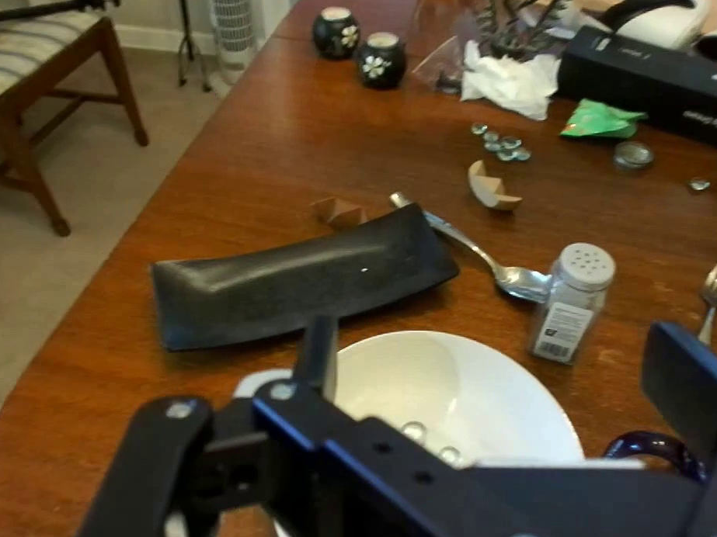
Input: how much behind point <324, 287> is point <571, 60>
Give it in centimeters. A rough figure will do.
Output: 22 centimetres.
Input: If you measured straight from the long black dish @ <298, 281> to the white perforated lid @ <587, 266> with a ruler, what would you get (centimeters)? A rough figure will do.
Output: 24 centimetres.
Input: How much distance separates the camera from the spoon @ <524, 284> (centimeters)? A rough figure will do.
Output: 52 centimetres.
Input: distance camera the white perforated lid @ <587, 266>
Give it in centimeters. A rough figure will do.
Output: 42 centimetres.
Input: Estimate how far from the lens point <693, 168> is. Give it in centimeters. A rough figure will do.
Output: 67 centimetres.
Input: How far do you reckon the spoon @ <524, 284> is from point <571, 60> (centimeters)? A rough figure will do.
Output: 37 centimetres.
